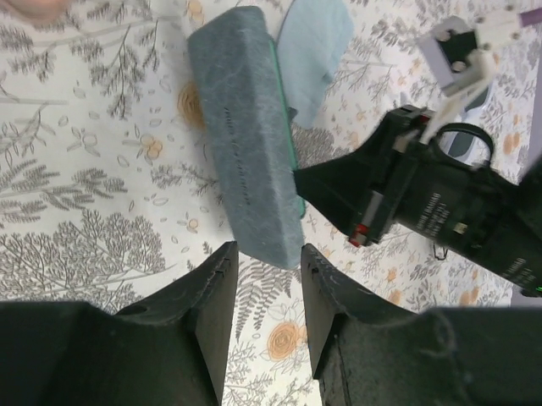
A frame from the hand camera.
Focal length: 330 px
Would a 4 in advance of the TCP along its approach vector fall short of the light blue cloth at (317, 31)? Yes
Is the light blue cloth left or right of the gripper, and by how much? The TCP must translate sideways to align with the light blue cloth, by 1.7 in to the right.
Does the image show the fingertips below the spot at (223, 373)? No.
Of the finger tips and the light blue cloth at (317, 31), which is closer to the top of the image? The light blue cloth at (317, 31) is closer to the top edge than the finger tips.
